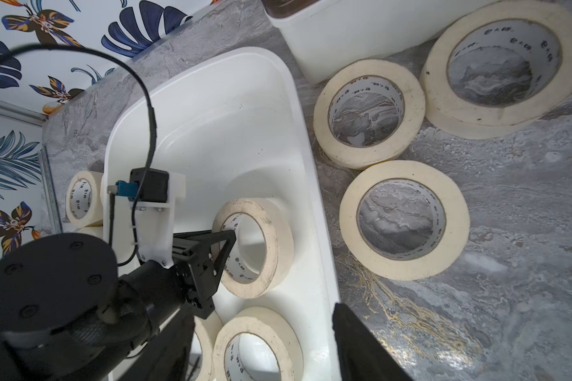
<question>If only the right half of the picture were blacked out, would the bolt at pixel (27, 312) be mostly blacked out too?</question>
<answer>No.</answer>
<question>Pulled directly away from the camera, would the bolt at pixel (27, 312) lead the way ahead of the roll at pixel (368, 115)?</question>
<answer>No.</answer>
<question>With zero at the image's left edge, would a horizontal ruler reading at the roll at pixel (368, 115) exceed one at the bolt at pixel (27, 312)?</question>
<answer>Yes.</answer>
